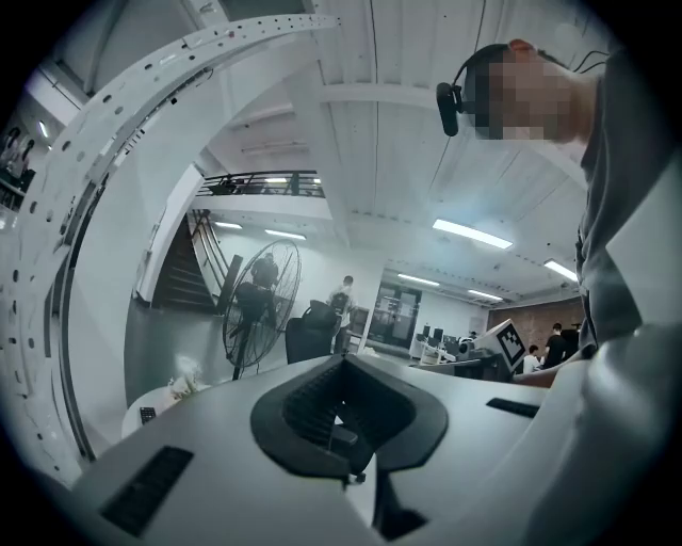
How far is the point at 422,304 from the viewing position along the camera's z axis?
490.6 centimetres

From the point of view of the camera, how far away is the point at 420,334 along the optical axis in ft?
15.358

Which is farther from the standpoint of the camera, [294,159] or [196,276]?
[294,159]

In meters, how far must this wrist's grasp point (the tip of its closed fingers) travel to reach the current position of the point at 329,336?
1.071

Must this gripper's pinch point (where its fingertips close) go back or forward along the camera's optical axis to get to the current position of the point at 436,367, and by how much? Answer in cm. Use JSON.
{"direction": "forward", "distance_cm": 6.9}

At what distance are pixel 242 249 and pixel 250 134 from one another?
400.9cm

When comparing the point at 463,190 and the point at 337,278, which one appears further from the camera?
the point at 337,278

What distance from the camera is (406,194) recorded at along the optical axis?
6.765 feet

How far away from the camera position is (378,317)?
5.064 metres

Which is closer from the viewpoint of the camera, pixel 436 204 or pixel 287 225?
pixel 436 204

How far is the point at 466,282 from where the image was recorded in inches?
162.66

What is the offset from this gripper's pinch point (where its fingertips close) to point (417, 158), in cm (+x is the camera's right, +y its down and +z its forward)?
(85.4, -133.8, 134.9)

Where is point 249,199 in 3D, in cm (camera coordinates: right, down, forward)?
(-208.9, -172.8, 328.0)

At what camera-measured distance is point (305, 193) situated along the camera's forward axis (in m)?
3.472

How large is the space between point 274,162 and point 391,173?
16.225 feet

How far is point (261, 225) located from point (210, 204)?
1601 mm

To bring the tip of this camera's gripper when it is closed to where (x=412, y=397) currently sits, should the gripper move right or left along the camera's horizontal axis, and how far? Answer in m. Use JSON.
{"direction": "right", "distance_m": 0.025}

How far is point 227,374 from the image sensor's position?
7.743ft

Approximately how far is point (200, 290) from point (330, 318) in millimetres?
3162

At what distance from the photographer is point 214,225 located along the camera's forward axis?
4.093m

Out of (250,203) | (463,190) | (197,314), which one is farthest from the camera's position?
(250,203)

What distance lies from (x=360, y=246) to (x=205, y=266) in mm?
3915

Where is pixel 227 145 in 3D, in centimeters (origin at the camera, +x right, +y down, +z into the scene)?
(-395.4, -454.2, 408.6)

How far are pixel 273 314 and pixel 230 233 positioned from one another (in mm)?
4663

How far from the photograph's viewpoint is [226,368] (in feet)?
7.895

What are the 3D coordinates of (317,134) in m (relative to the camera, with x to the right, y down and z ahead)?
(-0.232, -1.436, 1.348)

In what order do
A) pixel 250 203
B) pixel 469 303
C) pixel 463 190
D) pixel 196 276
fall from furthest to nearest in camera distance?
pixel 469 303 → pixel 250 203 → pixel 196 276 → pixel 463 190
